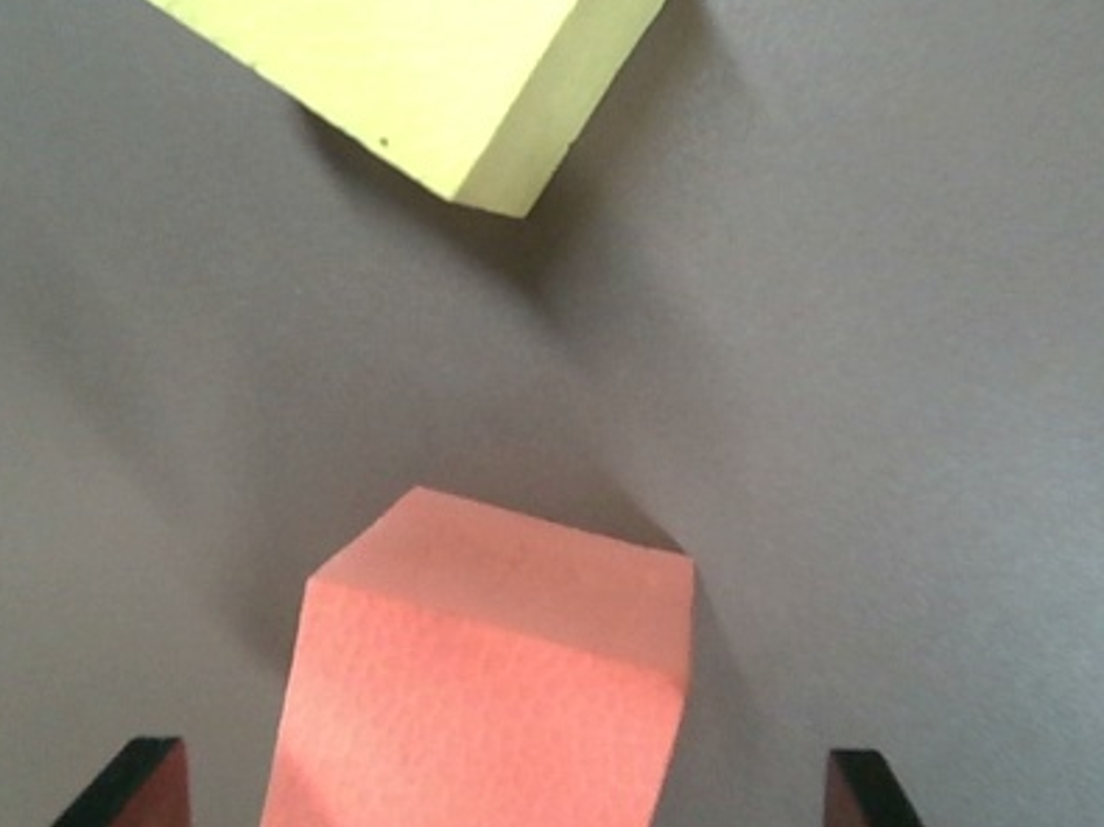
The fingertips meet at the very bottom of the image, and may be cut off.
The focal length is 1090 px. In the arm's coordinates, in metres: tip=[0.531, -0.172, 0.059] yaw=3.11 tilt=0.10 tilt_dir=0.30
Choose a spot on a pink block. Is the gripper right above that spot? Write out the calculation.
Pink block: at (484, 705)
Where the gripper would land: (512, 792)
Offset right in the picture ≈ -0.003 m
Offset up in the picture ≈ 0.014 m
Picture right, in the arm's axes = (cos(yaw), sin(yaw)) = (cos(3.11), sin(3.11)) = (-1.000, 0.032)
Picture up, in the arm's axes = (-sin(yaw), cos(yaw)) = (-0.032, -1.000)
Move = offset right × picture right + offset up × picture up = -0.003 × (-1.000, 0.032) + 0.014 × (-0.032, -1.000) = (0.003, -0.014) m
New position = tip + move = (0.531, -0.172) + (0.003, -0.014) = (0.534, -0.186) m
Distance to move = √(0.003² + (-0.014)²) = 0.014 m
Lined up (within 0.02 m)? 0.014 < 0.02, so yes
